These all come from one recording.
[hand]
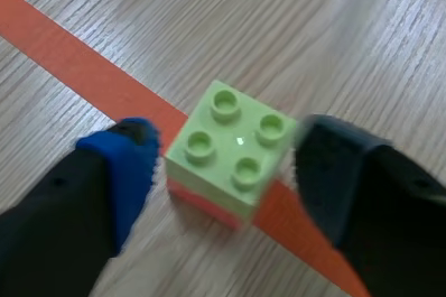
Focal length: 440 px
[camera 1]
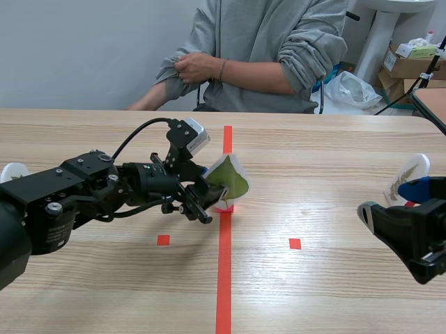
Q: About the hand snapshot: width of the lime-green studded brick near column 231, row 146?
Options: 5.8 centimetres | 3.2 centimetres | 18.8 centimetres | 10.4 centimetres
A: 3.2 centimetres
